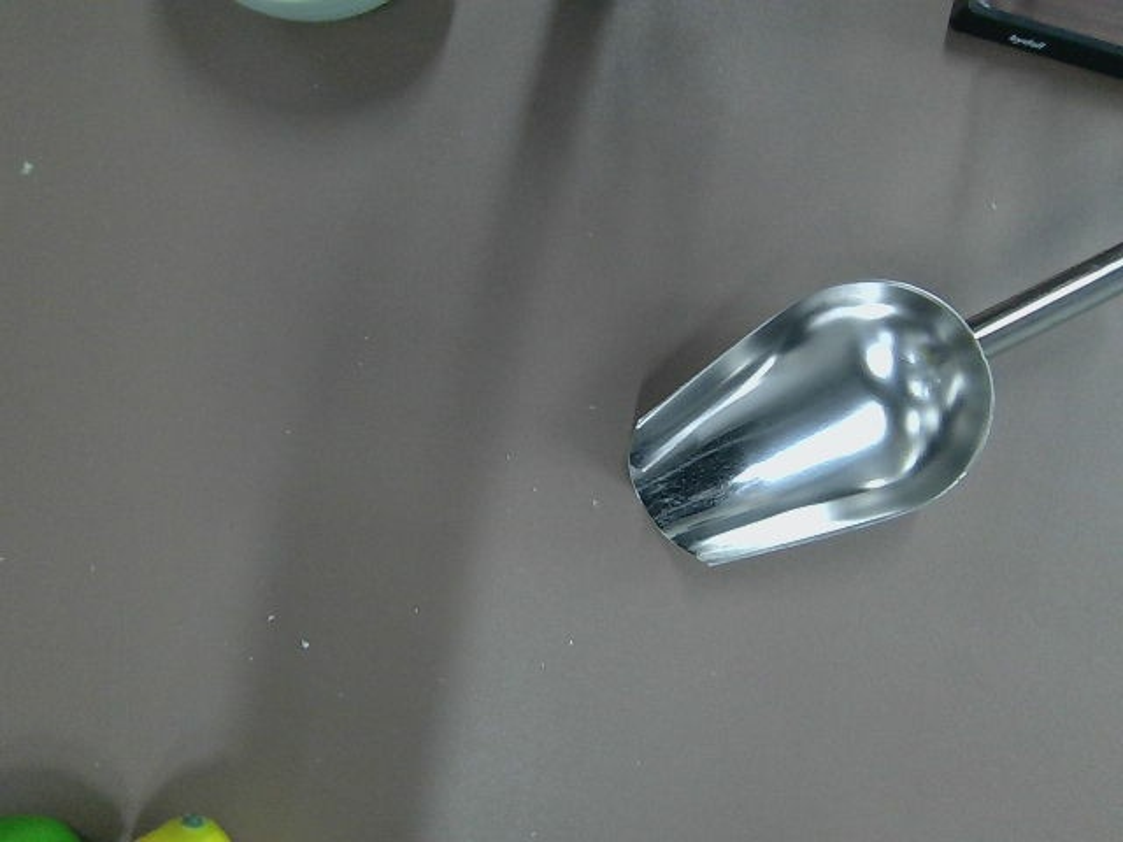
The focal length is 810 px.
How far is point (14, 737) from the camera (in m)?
0.36
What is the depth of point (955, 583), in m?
0.36
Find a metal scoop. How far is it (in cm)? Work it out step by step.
Position in the image: (848, 411)
Edge pixels: (855, 283), (916, 508)
Apparent span = sqrt((916 - 855)^2 + (508 - 283)^2) = 233 px
True span: about 9.7 cm
Depth = focal length * true span / apparent span = 810 * 9.7 / 233 = 33.7 cm
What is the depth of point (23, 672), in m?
0.36
